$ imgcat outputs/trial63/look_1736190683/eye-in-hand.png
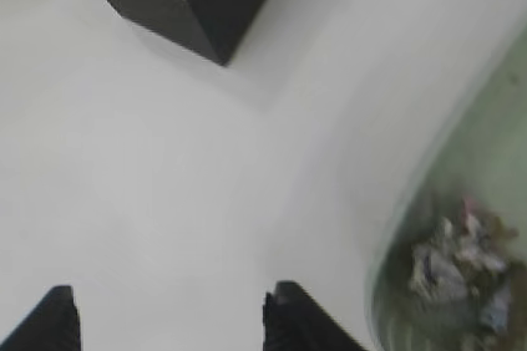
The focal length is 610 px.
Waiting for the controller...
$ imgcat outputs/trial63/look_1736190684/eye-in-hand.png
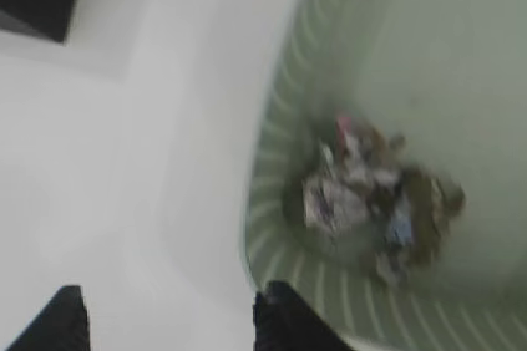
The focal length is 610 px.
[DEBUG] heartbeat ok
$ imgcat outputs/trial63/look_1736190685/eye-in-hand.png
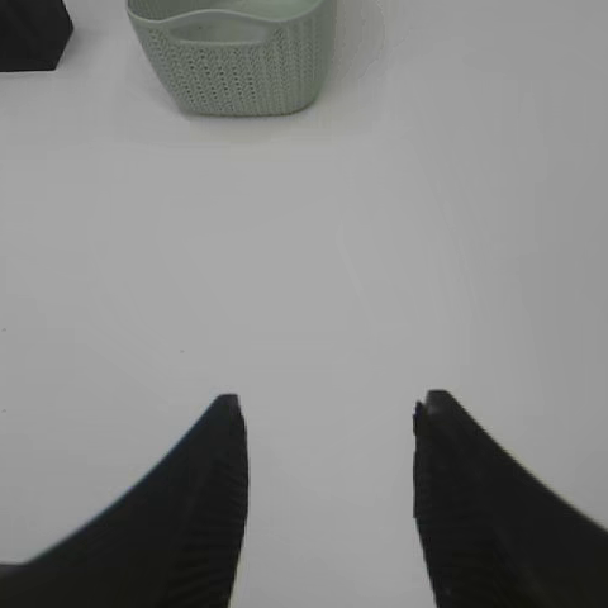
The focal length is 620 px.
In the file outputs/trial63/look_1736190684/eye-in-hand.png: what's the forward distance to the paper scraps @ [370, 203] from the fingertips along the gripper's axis 132 mm
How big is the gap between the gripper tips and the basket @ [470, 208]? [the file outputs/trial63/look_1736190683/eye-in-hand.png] 204 mm
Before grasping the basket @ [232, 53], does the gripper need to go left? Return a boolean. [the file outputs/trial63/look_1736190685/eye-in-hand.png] true
